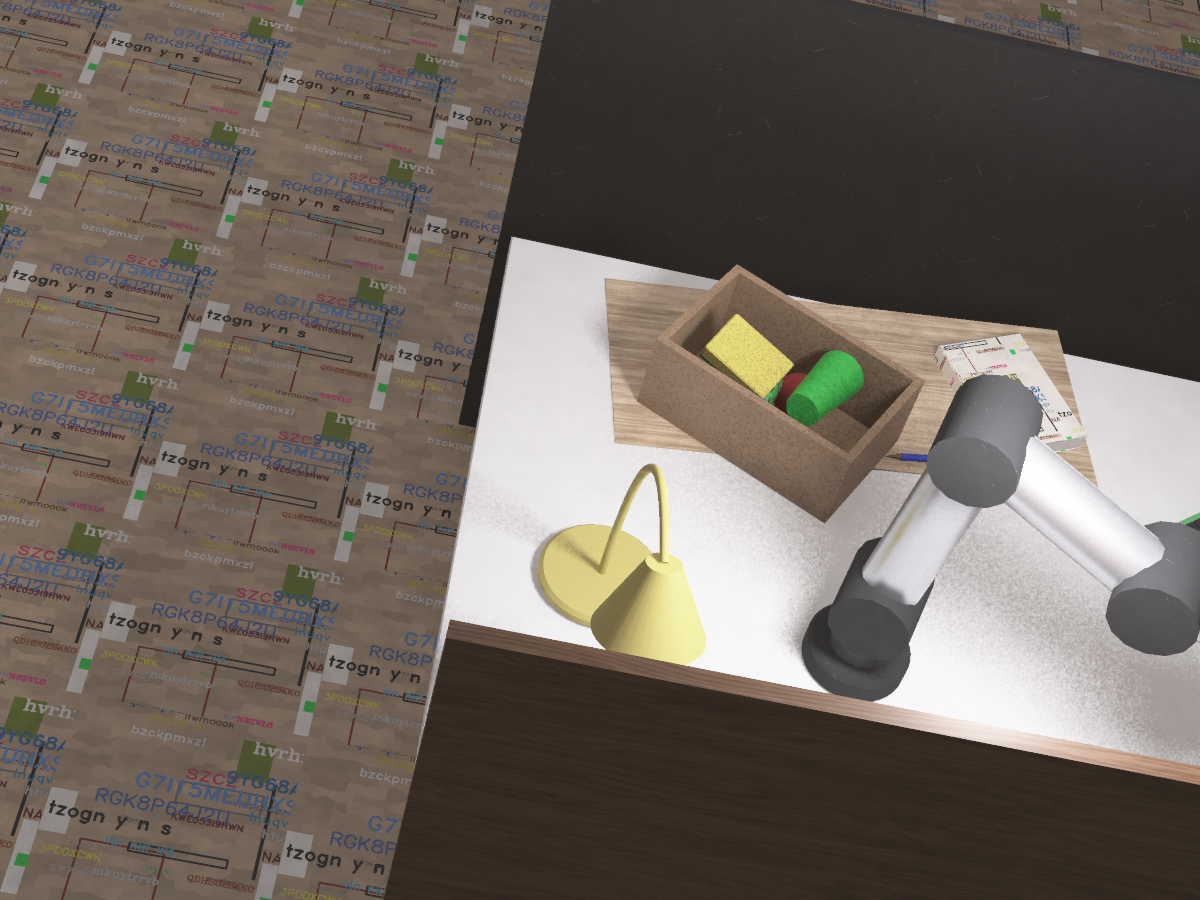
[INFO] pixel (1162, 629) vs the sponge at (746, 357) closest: Pixel (1162, 629)
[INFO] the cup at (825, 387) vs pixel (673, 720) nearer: Pixel (673, 720)
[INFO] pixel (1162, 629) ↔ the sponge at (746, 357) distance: 2 ft
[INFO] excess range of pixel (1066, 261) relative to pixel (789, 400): 2 ft
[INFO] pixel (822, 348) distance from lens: 9 ft
